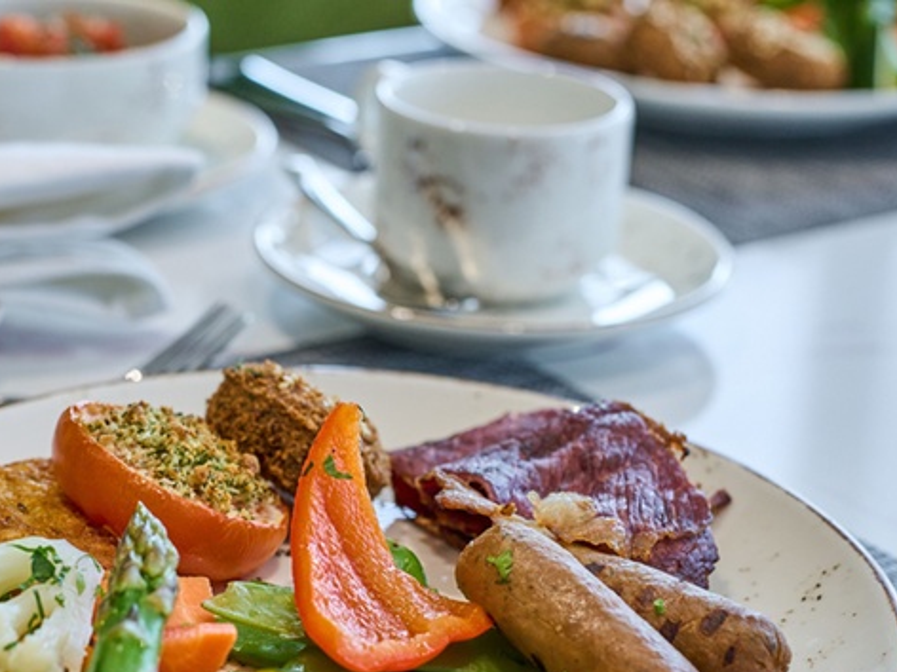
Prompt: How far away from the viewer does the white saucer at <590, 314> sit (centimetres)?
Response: 87.2cm

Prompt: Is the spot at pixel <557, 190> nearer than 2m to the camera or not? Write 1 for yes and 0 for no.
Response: 1

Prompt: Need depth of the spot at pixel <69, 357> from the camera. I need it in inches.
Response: 33.6in

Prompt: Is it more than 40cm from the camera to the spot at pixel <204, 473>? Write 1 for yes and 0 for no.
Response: 1

